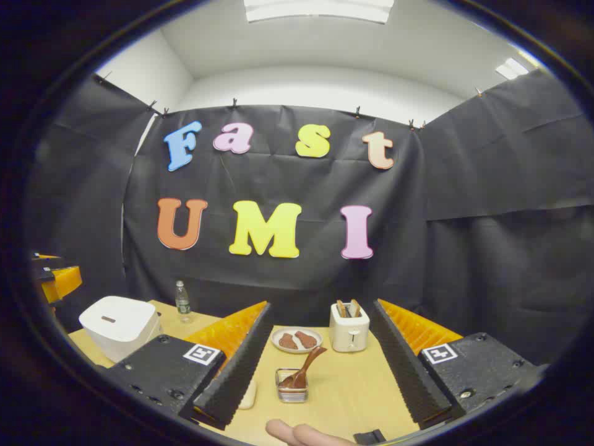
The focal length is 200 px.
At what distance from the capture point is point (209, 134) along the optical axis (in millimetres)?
1020

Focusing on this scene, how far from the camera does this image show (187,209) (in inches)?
37.61

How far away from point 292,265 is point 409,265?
2.152ft

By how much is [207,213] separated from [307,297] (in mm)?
714

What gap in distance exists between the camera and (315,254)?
38.67 inches

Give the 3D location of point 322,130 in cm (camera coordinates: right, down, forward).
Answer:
(14.3, -65.0, 109.3)

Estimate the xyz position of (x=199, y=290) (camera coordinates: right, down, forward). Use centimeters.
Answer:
(-53.0, 40.0, 90.5)

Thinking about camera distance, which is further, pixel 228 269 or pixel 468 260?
pixel 228 269

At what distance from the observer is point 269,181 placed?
1.046 metres

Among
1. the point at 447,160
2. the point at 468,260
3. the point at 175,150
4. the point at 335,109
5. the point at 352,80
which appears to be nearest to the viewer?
the point at 468,260

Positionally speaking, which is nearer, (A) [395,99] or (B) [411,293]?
(B) [411,293]

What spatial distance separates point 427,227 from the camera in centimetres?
97.8

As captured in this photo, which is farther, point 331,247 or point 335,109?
point 335,109

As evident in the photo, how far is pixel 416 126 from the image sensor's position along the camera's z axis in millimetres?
1137

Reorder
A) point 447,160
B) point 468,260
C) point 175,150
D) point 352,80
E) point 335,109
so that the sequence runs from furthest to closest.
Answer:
point 352,80, point 335,109, point 175,150, point 447,160, point 468,260

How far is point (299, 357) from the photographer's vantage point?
562 mm

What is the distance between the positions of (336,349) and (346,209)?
76.3 centimetres

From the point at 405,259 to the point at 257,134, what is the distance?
1.199 metres

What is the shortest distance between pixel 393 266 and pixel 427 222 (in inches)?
14.55

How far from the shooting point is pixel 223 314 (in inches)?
35.82

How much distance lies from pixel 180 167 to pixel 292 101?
893 mm

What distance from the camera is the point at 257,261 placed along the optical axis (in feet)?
3.196

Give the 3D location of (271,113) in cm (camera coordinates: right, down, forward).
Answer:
(-18.2, -79.3, 107.7)
